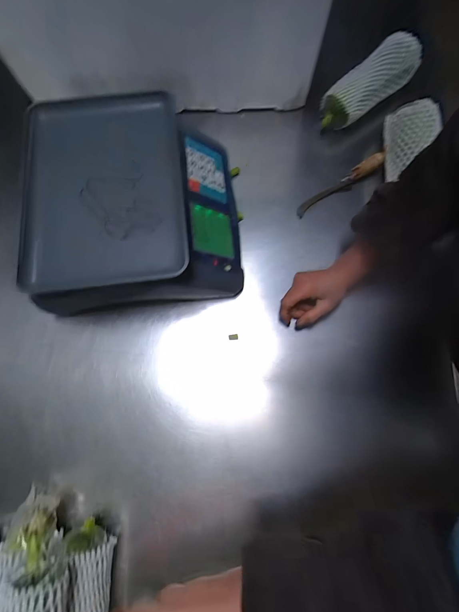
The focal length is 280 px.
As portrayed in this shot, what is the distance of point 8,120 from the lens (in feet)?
3.767

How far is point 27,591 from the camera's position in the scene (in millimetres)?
311

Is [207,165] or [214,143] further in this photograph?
[214,143]

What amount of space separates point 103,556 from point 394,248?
1.972ft

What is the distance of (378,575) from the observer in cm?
23.6

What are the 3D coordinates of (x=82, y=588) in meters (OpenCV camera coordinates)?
(-0.189, 0.361, 0.361)

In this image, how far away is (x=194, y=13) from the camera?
550mm

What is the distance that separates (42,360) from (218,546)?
41.3 cm

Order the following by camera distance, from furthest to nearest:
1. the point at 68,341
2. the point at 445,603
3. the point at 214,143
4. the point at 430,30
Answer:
the point at 430,30 → the point at 214,143 → the point at 68,341 → the point at 445,603

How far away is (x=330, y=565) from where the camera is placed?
0.252m

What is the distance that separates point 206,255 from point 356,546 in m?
0.400

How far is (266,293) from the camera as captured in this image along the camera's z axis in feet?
1.731

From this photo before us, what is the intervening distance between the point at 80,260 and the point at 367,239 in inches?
16.77

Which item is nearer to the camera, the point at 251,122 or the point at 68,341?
the point at 68,341

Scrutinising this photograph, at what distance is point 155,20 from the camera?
1.902ft

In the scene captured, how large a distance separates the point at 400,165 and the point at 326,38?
0.308 metres

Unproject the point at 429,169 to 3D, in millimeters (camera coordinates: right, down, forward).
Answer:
(253, -173, 358)

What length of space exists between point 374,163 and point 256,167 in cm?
25.5

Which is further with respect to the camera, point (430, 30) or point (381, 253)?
point (430, 30)

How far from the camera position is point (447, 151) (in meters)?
0.334

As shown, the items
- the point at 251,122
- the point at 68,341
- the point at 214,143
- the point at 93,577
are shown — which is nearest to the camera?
the point at 93,577

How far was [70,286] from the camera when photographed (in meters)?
0.391

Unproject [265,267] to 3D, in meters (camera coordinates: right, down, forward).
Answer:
(0.070, -0.074, 0.546)
